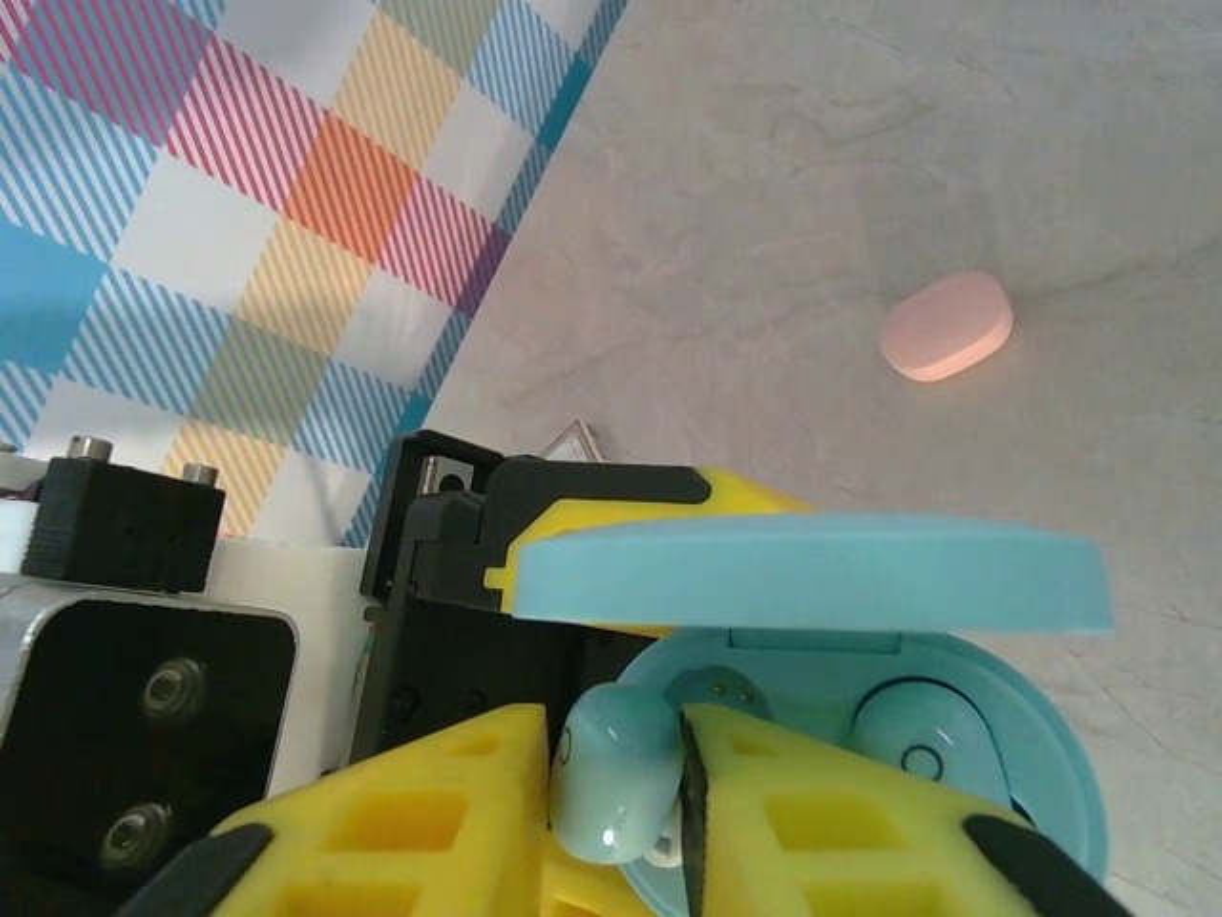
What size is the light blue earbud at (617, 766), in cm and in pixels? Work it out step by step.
Actual size: about 2.0 cm
Endpoints: (598, 862), (634, 686)
Apparent size = sqrt((634 - 598)^2 + (862 - 686)^2) = 180 px
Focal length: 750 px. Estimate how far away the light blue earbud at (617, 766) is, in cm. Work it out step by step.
Depth = focal length * actual size / apparent size = 750 * 2.0 / 180 = 8.3 cm
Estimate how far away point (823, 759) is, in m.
0.07
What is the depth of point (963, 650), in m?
0.08
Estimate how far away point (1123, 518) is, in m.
0.31
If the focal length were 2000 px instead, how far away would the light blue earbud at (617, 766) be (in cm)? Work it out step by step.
Depth = focal length * actual size / apparent size = 2000 * 2.0 / 180 = 22.2 cm
